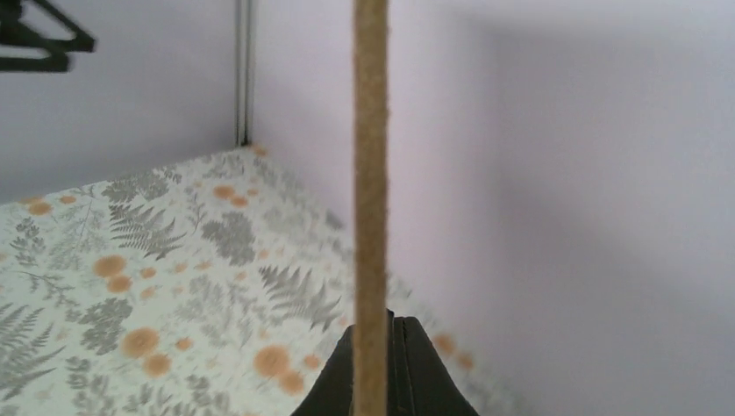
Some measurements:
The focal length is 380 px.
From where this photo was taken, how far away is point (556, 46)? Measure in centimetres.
roughly 36.4 centimetres
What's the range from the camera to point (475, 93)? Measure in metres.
roughly 0.444 metres
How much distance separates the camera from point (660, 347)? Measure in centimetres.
roughly 38.9 centimetres
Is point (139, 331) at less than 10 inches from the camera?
no
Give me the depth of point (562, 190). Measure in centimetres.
roughly 40.8 centimetres
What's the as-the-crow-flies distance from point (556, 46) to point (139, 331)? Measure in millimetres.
roughly 604 millimetres
